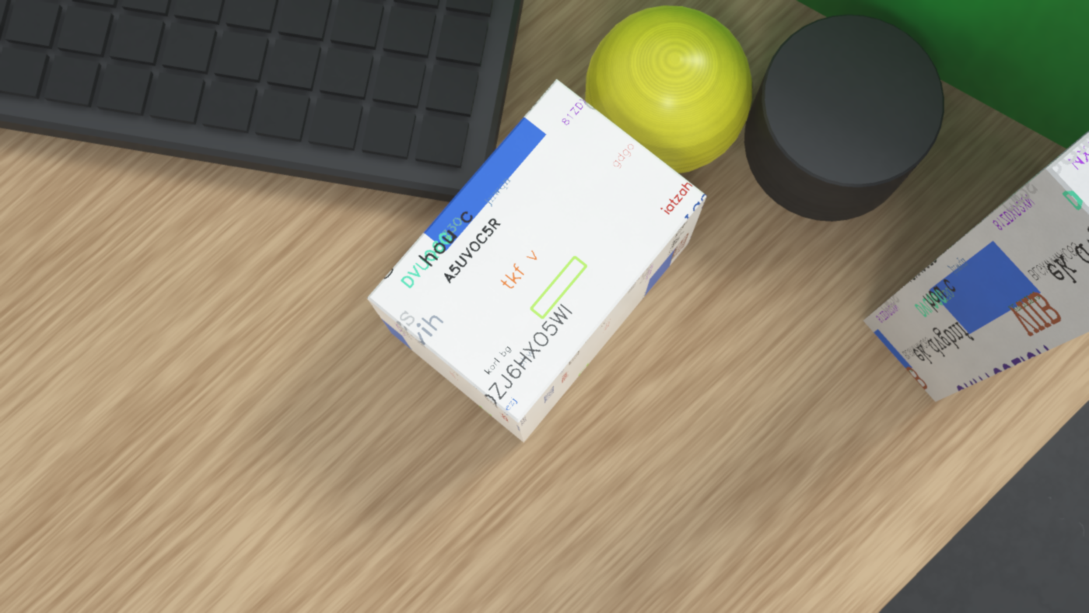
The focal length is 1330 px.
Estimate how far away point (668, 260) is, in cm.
45.1
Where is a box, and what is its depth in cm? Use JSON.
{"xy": [539, 259], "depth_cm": 40.7}
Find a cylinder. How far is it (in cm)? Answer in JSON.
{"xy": [842, 117], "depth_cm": 43.4}
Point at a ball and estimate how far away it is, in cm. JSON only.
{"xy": [673, 84], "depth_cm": 42.5}
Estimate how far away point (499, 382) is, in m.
0.400
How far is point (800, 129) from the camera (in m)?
0.434
